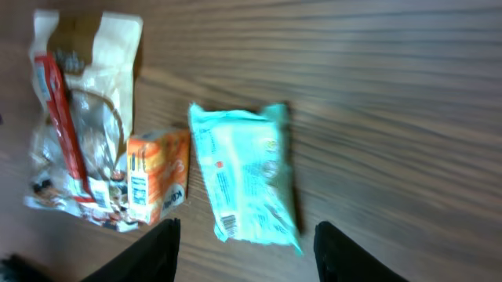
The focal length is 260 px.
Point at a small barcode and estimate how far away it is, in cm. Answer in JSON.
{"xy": [229, 222], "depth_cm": 21.1}
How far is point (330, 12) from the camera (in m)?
0.166
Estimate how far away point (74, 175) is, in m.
0.259
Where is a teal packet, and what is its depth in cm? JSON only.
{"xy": [239, 136], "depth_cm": 18.0}
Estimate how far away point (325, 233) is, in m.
0.082
